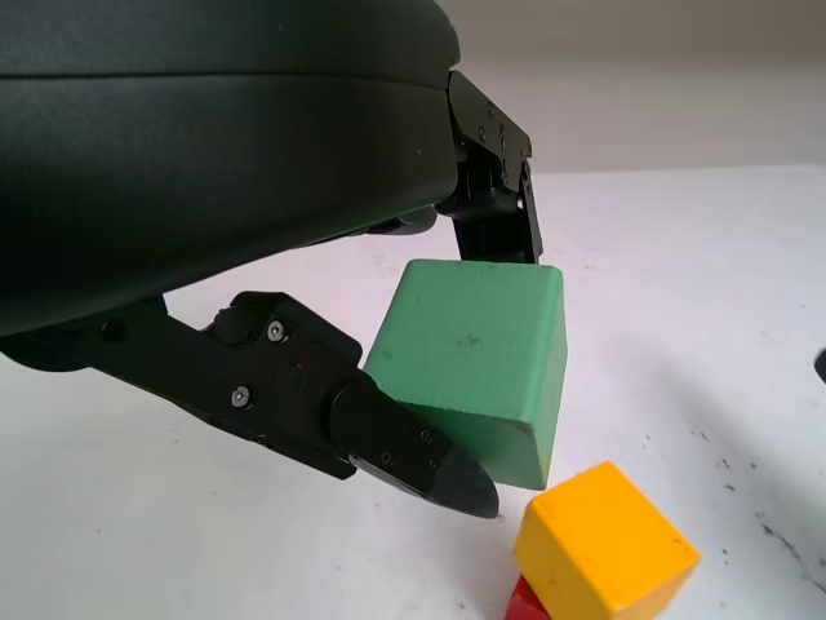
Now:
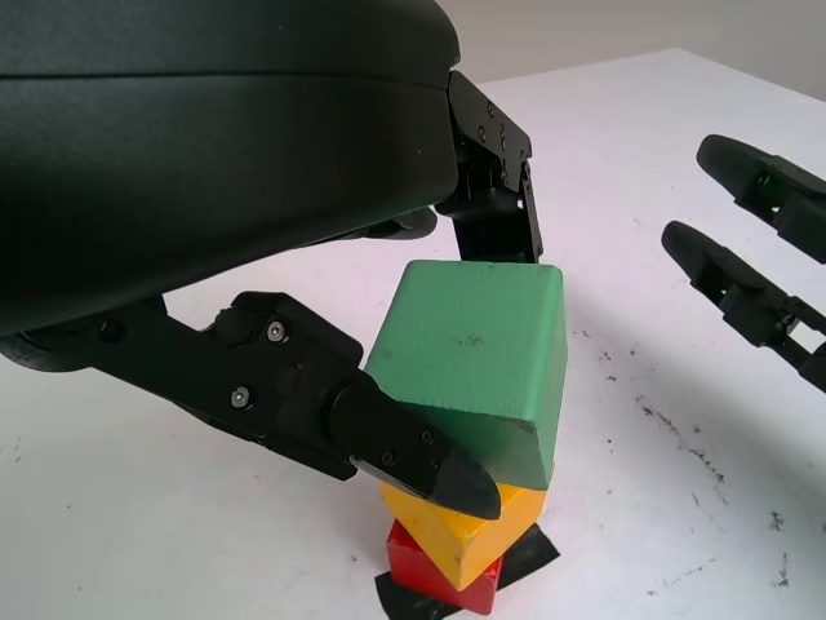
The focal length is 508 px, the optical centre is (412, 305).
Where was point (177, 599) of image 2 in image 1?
[297, 602]
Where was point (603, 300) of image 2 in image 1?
[723, 406]
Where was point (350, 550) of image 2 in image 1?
[459, 598]
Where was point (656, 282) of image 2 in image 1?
[781, 399]
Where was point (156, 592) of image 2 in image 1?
[280, 590]
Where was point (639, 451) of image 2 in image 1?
[757, 570]
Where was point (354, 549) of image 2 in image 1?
[463, 597]
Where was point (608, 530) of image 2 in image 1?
out of view
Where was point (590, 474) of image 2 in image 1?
[702, 580]
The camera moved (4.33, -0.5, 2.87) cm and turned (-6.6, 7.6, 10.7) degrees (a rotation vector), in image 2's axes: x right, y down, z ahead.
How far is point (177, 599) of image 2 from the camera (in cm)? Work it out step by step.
Match in image 1: (297, 602)
Lens distortion: small
Corrected for the turn = (297, 602) rotated by (6.6, -7.6, -10.7) degrees = (284, 558)
Disparity in x = 284 - 177 = 107 px
Pixels from centre = 284 - 412 = -128 px
Depth = (focal length * move right - pixels from centre * move ahead) / disparity = (508 * 4.33 - (-128) * 2.87) / 107 = (2199.64 - (-367.36)) / 107 = 2567 / 107 = 24.0 cm
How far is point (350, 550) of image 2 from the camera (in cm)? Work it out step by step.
Match in image 1: (459, 598)
Lens distortion: small
Corrected for the turn = (459, 598) rotated by (6.6, -7.6, -10.7) degrees = (436, 516)
Disparity in x = 436 - 350 = 86 px
Pixels from centre = 436 - 412 = 24 px
Depth = (focal length * move right - pixels from centre * move ahead) / disparity = (508 * 4.33 - 24 * 2.87) / 86 = (2199.64 - 68.88) / 86 = 2130.76 / 86 = 24.8 cm
